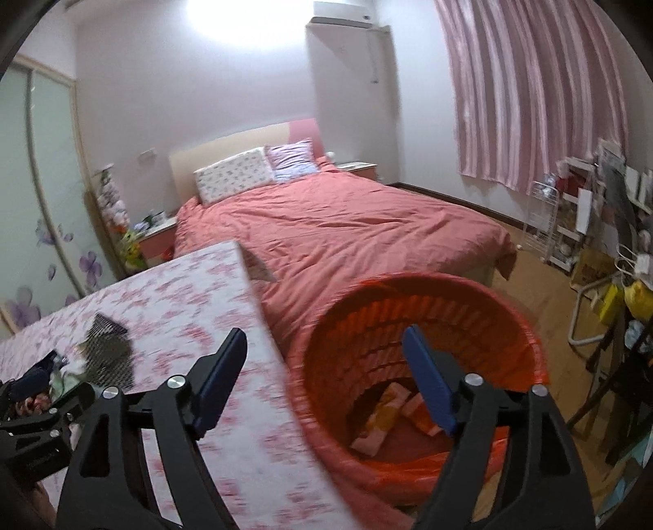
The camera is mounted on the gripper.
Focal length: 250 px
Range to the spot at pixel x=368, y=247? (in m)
0.907 m
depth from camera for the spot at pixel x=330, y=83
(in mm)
2173 mm
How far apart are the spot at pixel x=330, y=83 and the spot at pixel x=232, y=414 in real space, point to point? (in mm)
2861 mm
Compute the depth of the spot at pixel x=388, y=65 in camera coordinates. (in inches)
90.3 in
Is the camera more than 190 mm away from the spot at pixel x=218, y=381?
Nope
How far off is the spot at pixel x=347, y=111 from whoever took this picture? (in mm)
2392 mm
